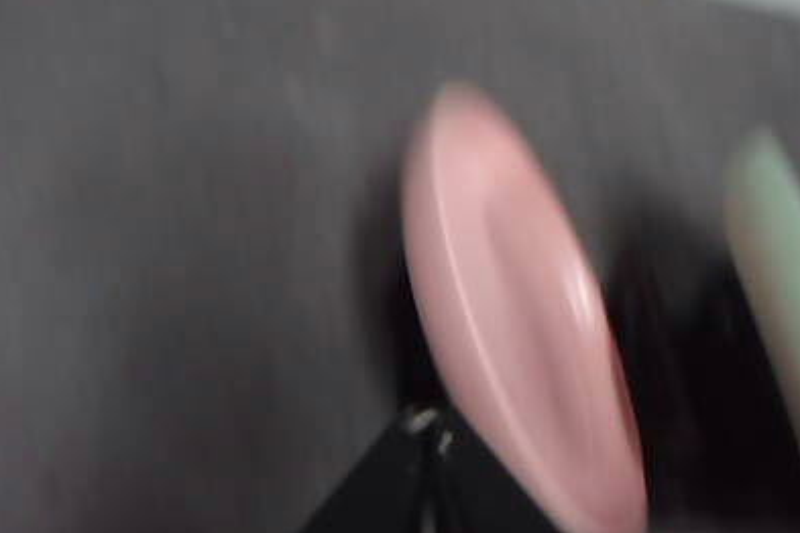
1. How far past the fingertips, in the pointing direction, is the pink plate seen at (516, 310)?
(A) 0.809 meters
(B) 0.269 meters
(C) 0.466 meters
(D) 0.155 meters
(B) 0.269 meters
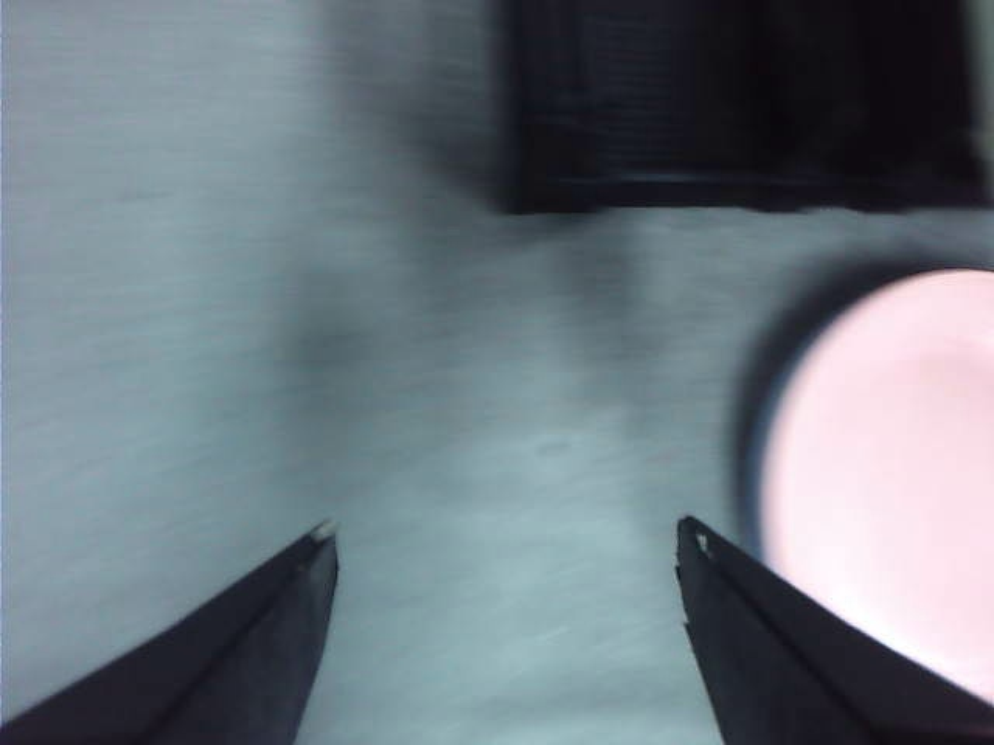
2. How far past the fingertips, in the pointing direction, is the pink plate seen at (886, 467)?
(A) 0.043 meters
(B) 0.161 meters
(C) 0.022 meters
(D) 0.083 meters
(B) 0.161 meters
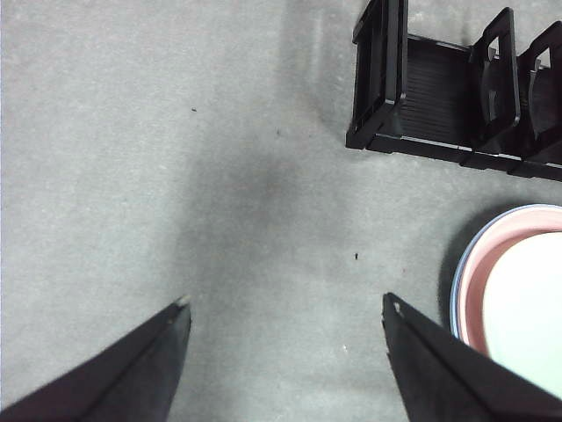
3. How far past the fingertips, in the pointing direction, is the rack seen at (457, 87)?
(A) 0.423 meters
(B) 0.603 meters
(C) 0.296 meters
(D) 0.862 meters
(C) 0.296 meters
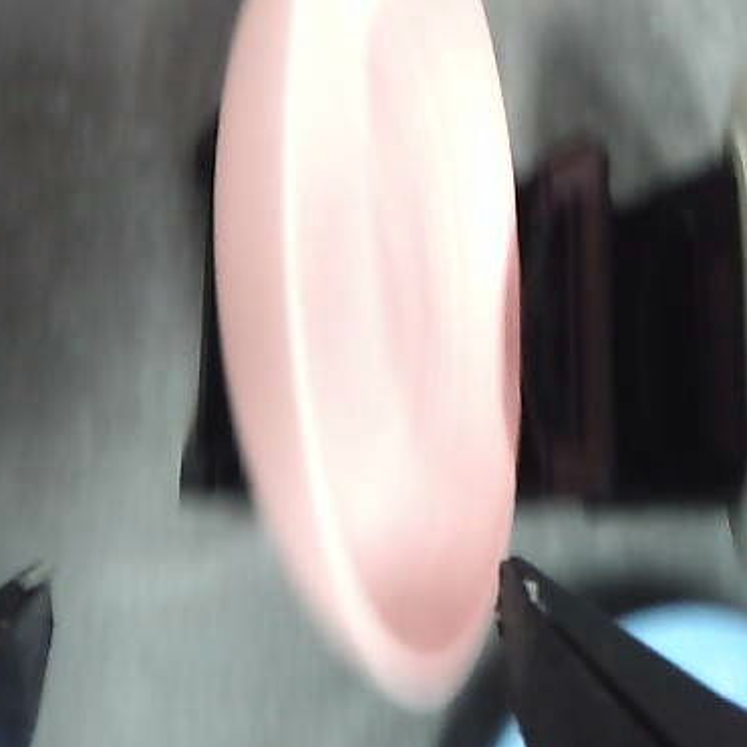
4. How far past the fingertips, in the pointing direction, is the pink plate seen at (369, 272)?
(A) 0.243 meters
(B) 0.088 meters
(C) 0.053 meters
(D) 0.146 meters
(D) 0.146 meters
